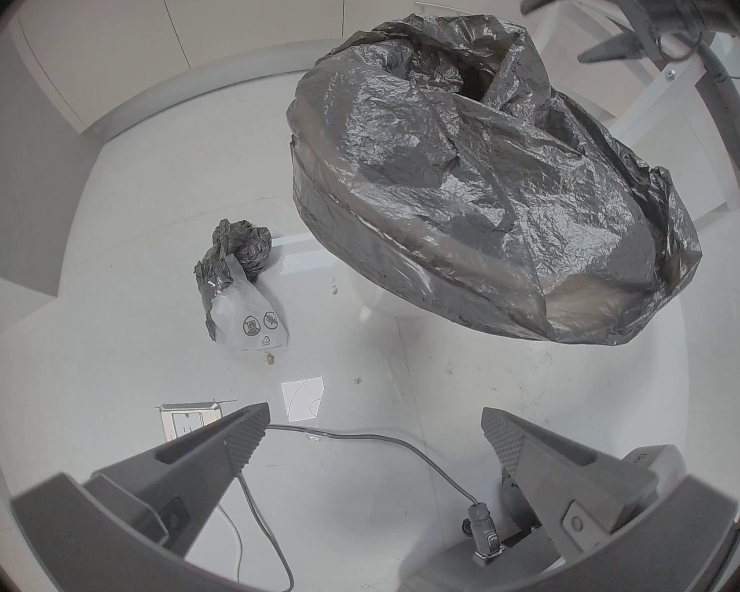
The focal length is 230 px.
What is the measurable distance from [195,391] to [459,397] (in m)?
0.397

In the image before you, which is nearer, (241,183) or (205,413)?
(205,413)

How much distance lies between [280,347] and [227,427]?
25.2 centimetres

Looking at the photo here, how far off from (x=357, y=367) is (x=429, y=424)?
13.5 centimetres

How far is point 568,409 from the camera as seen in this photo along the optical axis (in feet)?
1.050

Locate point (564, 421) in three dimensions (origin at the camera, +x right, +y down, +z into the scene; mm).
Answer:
(372, 239, 313)

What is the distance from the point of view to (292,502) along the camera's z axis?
24.7 centimetres

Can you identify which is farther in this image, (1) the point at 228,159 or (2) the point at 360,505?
(1) the point at 228,159

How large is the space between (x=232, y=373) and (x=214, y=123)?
1.864 ft

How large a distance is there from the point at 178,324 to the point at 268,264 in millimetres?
175

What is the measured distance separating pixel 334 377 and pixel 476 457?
257 millimetres

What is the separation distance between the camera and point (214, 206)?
347 millimetres

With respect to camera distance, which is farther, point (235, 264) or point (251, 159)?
point (251, 159)

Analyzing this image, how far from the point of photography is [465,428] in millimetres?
299

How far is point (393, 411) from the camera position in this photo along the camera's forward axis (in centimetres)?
29.7

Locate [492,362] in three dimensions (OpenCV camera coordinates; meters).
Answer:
(0.197, 0.105, 0.329)

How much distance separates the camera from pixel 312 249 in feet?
1.133

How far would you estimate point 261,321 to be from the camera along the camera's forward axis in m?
0.263

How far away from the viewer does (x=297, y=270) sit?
0.334 metres

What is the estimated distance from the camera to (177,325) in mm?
290

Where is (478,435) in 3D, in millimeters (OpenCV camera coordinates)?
(170, 218, 297)
